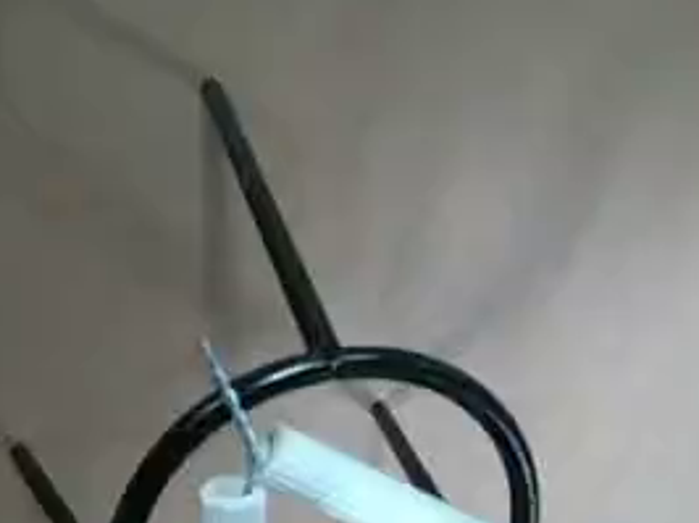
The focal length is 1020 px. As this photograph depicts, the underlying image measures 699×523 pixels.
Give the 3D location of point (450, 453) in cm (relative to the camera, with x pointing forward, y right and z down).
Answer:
(33.2, 3.3, 6.4)

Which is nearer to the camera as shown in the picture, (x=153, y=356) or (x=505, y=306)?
(x=153, y=356)

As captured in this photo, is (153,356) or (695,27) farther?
(695,27)

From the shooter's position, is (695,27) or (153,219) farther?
(695,27)

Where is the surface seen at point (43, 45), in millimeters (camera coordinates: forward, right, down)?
(256, -75, -52)

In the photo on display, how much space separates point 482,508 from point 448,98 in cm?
14.0

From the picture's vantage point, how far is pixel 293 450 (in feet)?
0.493

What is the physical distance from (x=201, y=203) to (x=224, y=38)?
0.142ft

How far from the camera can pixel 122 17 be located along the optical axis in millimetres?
260

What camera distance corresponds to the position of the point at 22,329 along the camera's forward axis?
27.5 cm

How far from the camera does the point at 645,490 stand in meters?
0.365

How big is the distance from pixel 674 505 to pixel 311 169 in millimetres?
194

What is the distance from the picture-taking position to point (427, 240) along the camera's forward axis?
0.306 meters

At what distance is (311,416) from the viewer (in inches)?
12.29

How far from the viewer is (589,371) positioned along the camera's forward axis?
34.0 cm

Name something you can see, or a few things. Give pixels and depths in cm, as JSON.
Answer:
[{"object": "white clay triangle", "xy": [363, 508], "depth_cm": 15.1}]

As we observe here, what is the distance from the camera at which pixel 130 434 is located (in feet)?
0.965

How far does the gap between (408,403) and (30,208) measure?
12.9 centimetres
